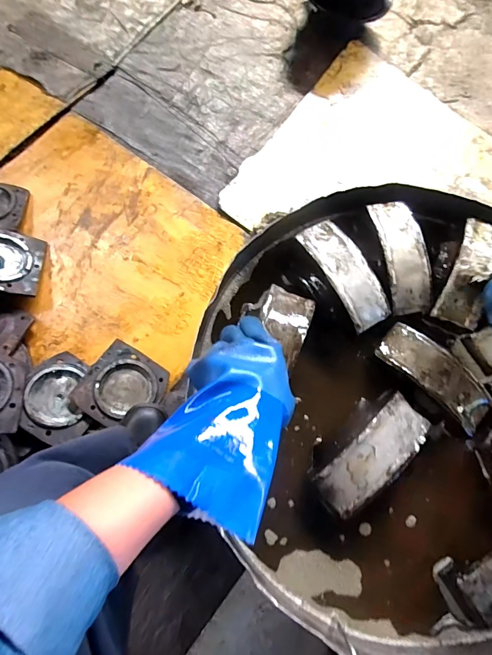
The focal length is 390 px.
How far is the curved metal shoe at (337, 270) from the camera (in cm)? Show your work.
Edge pixels: (313, 225), (377, 323)
True size parallel to the image plane ≈ 15.7 cm
Size in pixels = sqrt((377 - 313)^2 + (323 - 225)^2) = 117 px
Depth = focal length * true size / size in pixels = 390 * 15.7 / 117 = 52.3 cm
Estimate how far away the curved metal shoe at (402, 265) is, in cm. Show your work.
Edge pixels: (389, 202), (417, 313)
True size parallel to the image plane ≈ 15.8 cm
Size in pixels = sqrt((417 - 389)^2 + (313 - 202)^2) = 114 px
Depth = focal length * true size / size in pixels = 390 * 15.8 / 114 = 54.1 cm
